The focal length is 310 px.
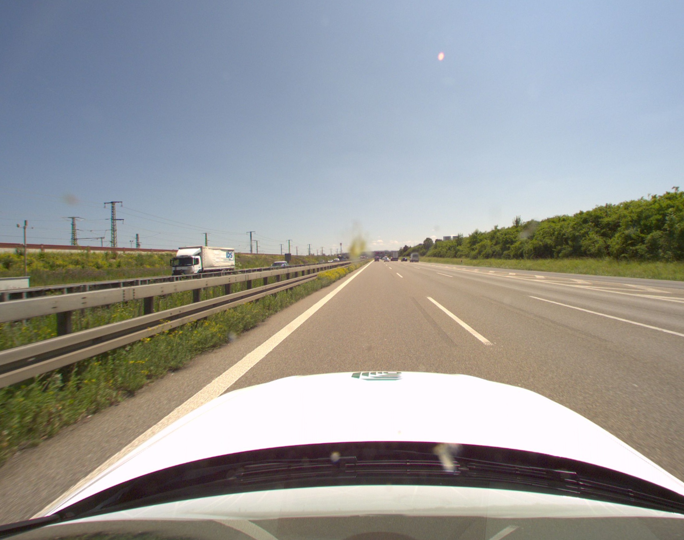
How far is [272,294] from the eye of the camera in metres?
10.5

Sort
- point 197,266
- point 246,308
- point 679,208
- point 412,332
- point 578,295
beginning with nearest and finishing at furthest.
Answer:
point 412,332 → point 246,308 → point 578,295 → point 679,208 → point 197,266

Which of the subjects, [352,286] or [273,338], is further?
[352,286]

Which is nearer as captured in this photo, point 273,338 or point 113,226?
point 273,338

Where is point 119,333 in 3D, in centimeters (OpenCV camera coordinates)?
(-284, 80, 432)

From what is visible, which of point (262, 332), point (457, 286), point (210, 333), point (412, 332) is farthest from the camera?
point (457, 286)

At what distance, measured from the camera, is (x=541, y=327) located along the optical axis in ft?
19.3

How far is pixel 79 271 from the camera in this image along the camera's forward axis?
3179cm

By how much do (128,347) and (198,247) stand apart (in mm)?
33801

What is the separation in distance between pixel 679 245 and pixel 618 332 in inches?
969

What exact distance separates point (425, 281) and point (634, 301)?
33.6 feet

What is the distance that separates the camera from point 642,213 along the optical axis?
23969mm

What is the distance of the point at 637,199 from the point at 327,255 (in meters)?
33.4

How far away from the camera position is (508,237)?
160 ft

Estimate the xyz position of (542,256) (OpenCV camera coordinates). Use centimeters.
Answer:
(2714, -176, 3863)

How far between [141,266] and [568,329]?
44558 mm

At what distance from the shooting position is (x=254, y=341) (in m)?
5.75

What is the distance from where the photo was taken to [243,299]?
7.79 metres

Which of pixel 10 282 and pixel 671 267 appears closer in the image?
pixel 671 267

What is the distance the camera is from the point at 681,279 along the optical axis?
15.4 metres

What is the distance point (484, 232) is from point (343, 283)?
6363cm

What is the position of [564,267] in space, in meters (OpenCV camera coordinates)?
(21.52, -0.22, 27.33)

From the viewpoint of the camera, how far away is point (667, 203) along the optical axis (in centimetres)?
2243
